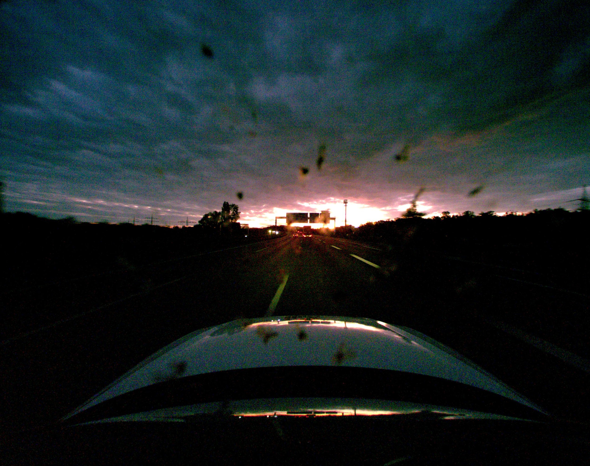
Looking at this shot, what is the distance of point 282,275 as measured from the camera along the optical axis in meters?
7.92

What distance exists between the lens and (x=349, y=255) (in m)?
14.7

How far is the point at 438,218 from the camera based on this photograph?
34.3 m

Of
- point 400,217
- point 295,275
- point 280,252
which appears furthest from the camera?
point 400,217

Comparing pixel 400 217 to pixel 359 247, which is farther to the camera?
pixel 400 217

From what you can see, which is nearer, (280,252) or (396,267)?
(396,267)

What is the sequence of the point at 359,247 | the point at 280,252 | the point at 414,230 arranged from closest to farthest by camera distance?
the point at 280,252 → the point at 359,247 → the point at 414,230

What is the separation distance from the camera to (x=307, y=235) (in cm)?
7172

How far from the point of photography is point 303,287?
20.2ft

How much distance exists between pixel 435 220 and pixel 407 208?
14.0 feet

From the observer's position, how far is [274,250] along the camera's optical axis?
65.6 ft

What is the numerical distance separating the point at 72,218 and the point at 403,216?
60.9 meters

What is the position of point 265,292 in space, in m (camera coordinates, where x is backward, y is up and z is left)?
(-5.79, -1.57, 0.87)

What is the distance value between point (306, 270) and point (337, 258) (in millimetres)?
4728

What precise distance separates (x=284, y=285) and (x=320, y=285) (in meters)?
1.03

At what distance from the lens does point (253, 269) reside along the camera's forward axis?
969 cm

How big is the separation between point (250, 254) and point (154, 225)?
5187 cm

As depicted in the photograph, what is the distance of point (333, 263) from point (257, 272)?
13.1 ft

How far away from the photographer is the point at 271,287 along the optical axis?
20.8ft

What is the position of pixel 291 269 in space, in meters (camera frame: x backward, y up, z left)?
(-9.39, -1.58, 0.34)

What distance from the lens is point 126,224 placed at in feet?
165

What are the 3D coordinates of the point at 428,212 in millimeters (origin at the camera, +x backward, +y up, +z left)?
(-34793, 2948, -20446)

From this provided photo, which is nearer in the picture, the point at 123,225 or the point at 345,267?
the point at 345,267
